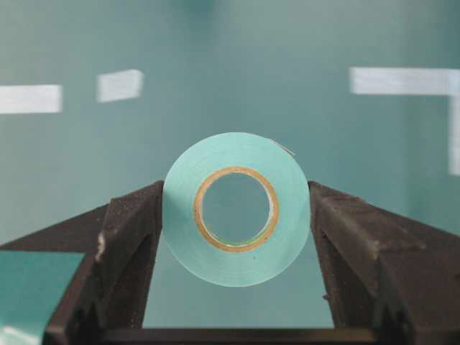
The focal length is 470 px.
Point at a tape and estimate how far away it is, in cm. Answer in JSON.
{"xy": [248, 262], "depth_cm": 16.0}
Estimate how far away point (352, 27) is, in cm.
31.3
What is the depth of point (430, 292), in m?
0.079
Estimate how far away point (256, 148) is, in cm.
16.1
